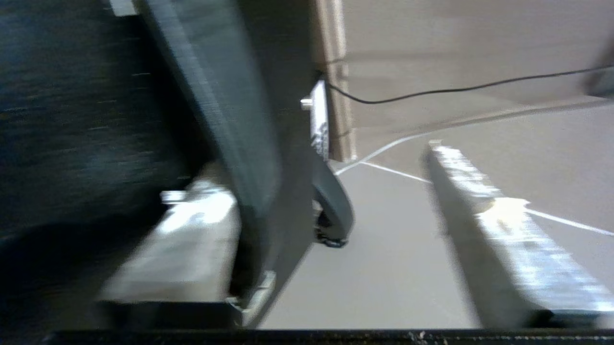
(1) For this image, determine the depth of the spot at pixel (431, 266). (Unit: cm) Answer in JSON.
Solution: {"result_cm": 44.6}
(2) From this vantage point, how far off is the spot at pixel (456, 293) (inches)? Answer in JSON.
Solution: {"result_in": 16.6}
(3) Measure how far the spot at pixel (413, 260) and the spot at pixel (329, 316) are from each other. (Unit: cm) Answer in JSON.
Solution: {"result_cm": 14.7}
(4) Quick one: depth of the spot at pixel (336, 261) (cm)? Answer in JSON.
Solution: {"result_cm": 48.5}
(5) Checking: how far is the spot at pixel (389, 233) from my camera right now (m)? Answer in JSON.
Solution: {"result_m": 0.487}
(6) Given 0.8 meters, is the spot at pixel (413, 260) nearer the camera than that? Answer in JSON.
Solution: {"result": true}
